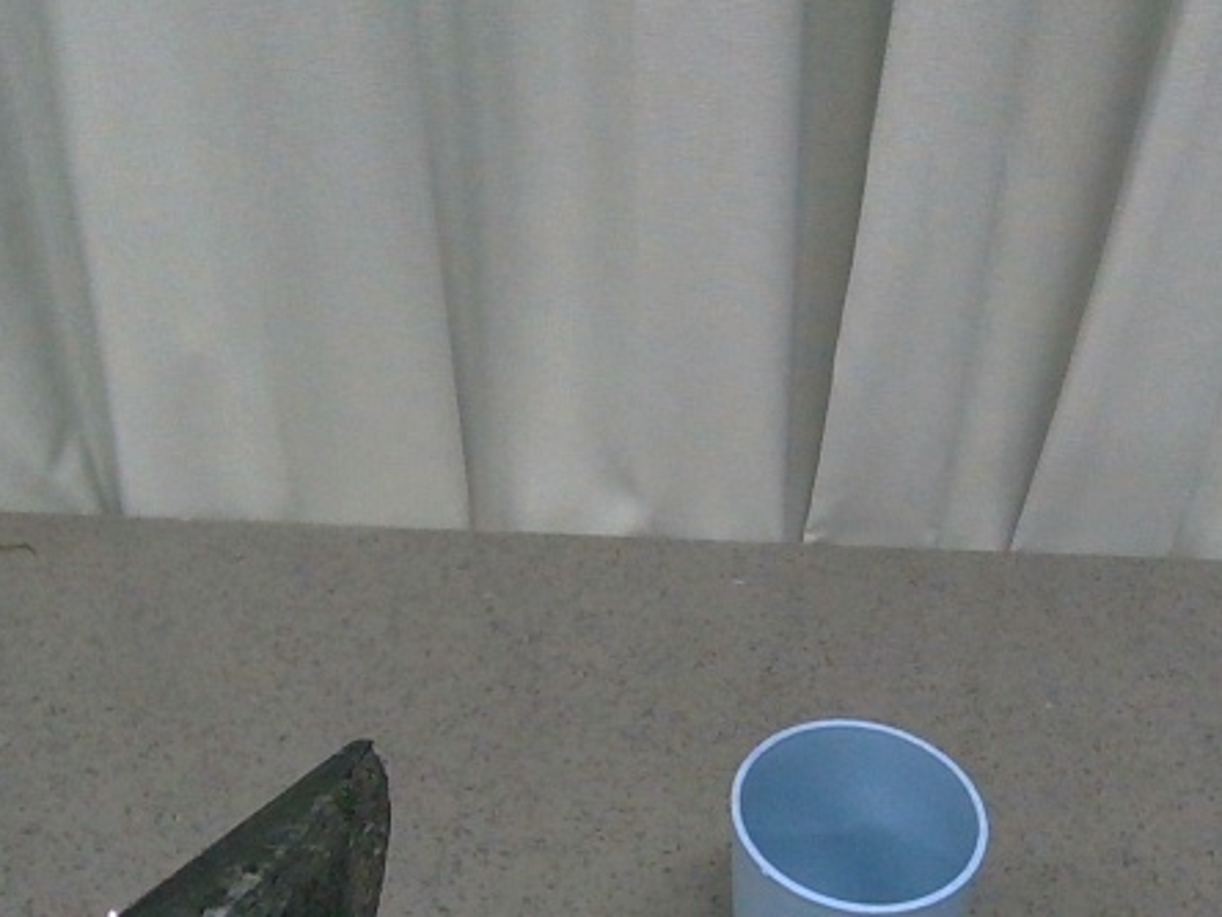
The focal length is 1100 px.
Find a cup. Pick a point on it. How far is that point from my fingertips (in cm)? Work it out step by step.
Where the fingertips would meet: pixel (847, 781), depth ~ 10.2 cm
Cup: pixel (857, 819), depth ~ 38.9 cm
Ahead = object depth - fingertip depth = 38.9 - 10.2 = 28.7 cm
Right of the fingertips ~ 3.3 cm
Down from the fingertips ~ 6.6 cm
Total distance = sqrt(ahead**2 + right**2 + down**2) = sqrt(28.7**2 + 3.3**2 + 6.6**2) = 29.6 cm
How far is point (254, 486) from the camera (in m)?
0.655
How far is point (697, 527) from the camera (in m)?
0.667
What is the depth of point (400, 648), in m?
0.562
